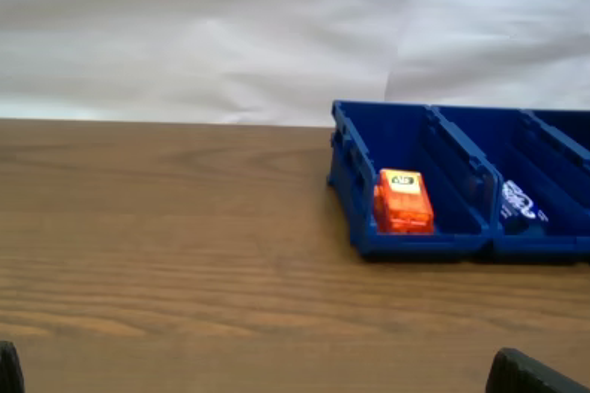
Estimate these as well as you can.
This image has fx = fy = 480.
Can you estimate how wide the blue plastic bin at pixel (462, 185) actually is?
15.3 centimeters.
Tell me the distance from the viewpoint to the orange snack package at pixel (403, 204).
39.2 centimeters.
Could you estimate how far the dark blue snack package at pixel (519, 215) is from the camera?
41.2 centimeters.
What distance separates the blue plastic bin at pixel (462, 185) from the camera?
39.9 centimeters.
